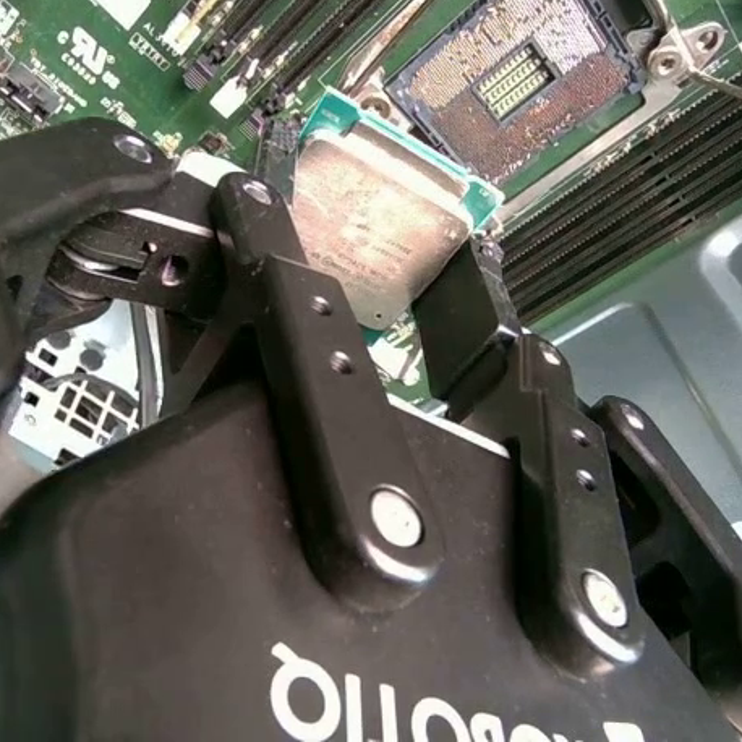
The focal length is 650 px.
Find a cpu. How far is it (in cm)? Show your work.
Pixel: (388, 226)
Opposite edges: (293, 172), (443, 265)
Size in the image = sqrt((443 - 293)**2 + (265 - 172)**2) = 176 px
Real size ~ 4.2 cm
Depth = focal length * real size / size in the image = 650 * 4.2 / 176 = 15.5 cm
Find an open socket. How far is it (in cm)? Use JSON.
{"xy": [525, 70], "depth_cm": 18.6}
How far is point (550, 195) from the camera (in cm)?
21.5
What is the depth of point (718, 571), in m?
0.099
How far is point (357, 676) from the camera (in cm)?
6.1
